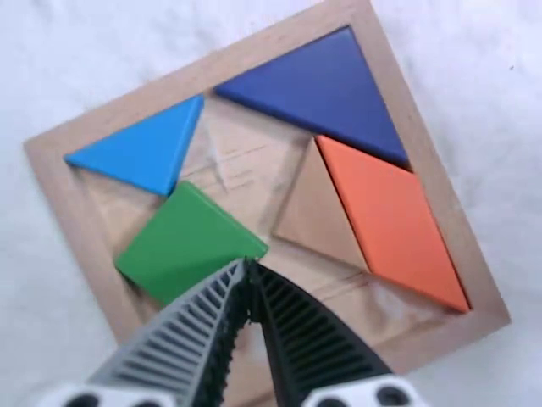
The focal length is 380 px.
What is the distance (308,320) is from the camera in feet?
0.319

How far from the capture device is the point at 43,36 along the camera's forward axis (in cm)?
12.9

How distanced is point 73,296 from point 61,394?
2.50 inches

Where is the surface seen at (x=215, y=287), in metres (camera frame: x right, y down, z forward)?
(-0.016, 0.024, 0.111)

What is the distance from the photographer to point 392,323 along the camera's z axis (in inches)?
5.13

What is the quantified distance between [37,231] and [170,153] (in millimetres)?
54

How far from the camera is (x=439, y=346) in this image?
0.415 ft

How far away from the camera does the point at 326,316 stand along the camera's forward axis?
3.86 inches

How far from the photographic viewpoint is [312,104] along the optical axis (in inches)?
4.85

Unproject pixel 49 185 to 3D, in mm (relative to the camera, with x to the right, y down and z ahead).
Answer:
(-70, -6, 122)

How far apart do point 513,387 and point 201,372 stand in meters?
0.115

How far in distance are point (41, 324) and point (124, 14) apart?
4.24 inches

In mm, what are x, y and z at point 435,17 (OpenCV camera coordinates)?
(56, -64, 132)

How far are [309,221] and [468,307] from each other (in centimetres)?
6.0

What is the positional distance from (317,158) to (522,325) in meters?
0.092

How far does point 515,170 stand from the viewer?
0.435ft

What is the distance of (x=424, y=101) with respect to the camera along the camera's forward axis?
0.433 feet

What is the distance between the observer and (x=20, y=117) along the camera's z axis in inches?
5.06
